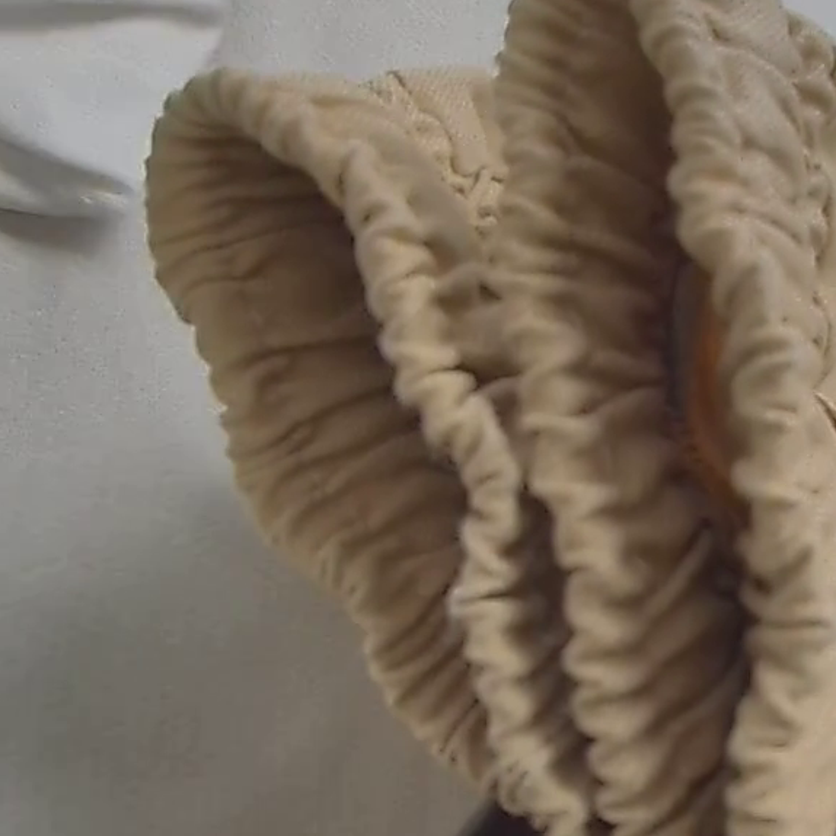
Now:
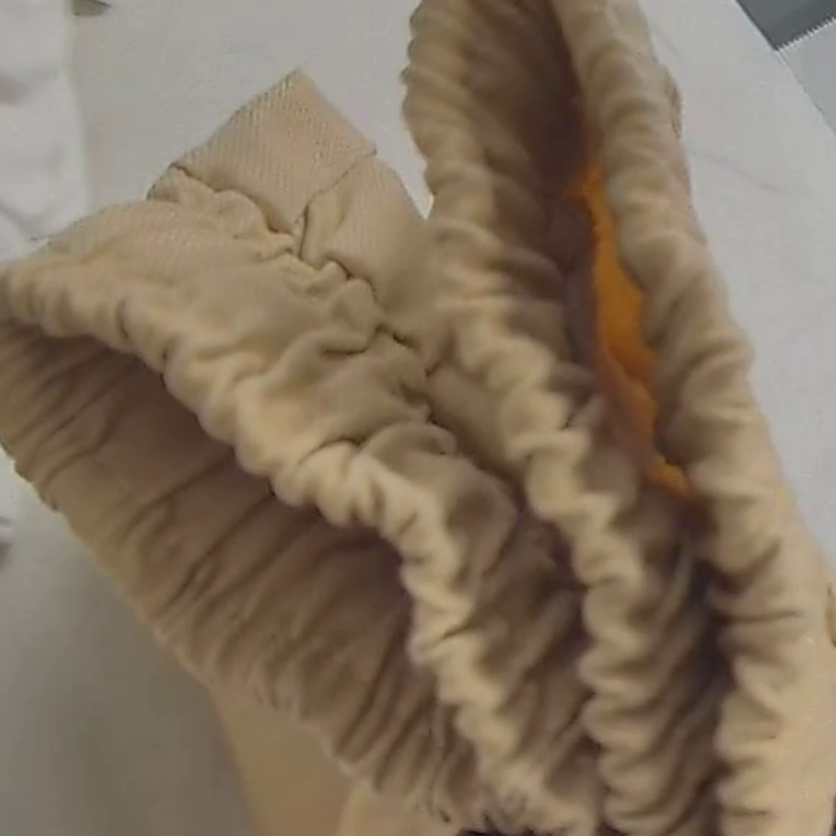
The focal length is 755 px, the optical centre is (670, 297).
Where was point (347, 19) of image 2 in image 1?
out of view
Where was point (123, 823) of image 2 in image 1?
[216, 658]
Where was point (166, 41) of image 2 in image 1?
out of view
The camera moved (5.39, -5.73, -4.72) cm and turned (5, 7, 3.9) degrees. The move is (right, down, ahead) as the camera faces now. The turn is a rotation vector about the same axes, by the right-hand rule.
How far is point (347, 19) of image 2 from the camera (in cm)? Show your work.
Match in image 1: out of view, so can't triangulate
Estimated depth ≈ 33.2 cm
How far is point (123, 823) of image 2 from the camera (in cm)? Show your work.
Match in image 1: (216, 658)
Lens distortion: too large to triangulate
Estimated depth ≈ 13.6 cm
